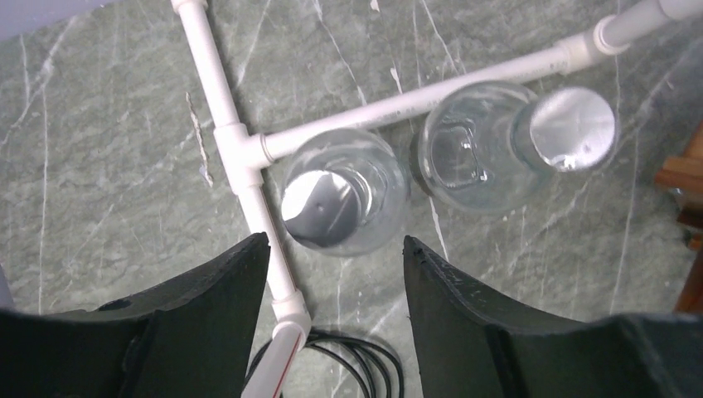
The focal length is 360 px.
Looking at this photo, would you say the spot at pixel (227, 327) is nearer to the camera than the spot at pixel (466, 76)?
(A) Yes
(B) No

A

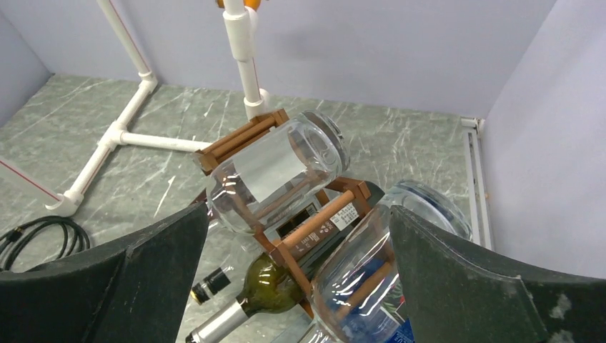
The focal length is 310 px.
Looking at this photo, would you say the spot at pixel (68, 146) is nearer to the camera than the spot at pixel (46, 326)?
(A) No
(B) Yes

A

